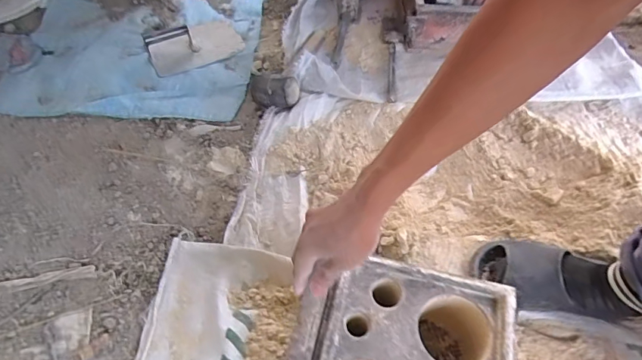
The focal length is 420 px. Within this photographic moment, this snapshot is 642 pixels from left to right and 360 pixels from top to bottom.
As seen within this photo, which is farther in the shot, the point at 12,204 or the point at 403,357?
the point at 12,204

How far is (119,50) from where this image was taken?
1.002 meters

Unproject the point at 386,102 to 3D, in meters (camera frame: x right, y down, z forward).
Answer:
(0.144, -0.171, 0.924)

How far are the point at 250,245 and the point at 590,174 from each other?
64.5 cm

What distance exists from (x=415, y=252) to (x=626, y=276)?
289mm

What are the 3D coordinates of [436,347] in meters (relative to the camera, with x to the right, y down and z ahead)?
(0.142, 0.206, 0.517)

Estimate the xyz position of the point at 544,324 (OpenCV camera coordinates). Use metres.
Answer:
(0.346, 0.224, 0.650)

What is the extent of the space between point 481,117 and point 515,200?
20.39 inches

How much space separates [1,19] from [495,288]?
1238 mm

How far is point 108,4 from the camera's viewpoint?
43.79 inches

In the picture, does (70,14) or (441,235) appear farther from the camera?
(70,14)

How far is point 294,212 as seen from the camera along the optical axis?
0.752 m

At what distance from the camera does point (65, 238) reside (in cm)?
73.7

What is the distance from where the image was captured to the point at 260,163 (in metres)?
0.814

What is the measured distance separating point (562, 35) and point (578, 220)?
1.858ft

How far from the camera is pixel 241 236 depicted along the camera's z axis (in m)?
0.737

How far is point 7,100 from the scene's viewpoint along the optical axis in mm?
900

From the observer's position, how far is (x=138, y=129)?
0.877 meters

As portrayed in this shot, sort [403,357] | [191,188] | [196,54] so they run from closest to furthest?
[403,357] < [191,188] < [196,54]

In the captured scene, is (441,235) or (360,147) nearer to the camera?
(441,235)

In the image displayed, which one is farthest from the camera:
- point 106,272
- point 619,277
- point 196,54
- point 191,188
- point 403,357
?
point 196,54

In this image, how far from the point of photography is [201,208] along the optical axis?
774 mm

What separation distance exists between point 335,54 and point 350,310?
72.4 cm
